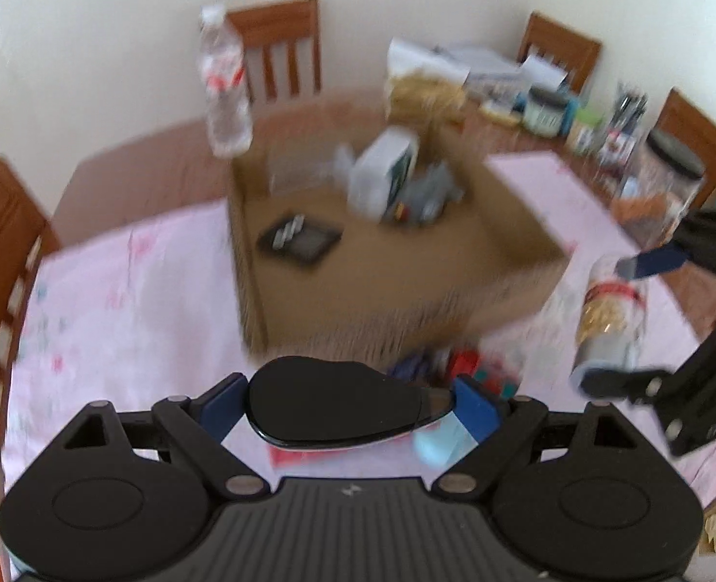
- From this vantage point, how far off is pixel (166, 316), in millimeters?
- 304 mm
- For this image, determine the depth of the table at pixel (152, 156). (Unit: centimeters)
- 49 cm
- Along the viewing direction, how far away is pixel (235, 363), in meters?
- 0.28 m
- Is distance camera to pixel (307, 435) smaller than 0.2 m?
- yes
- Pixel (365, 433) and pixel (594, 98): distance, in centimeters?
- 143 cm
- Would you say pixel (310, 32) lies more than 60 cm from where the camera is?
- yes
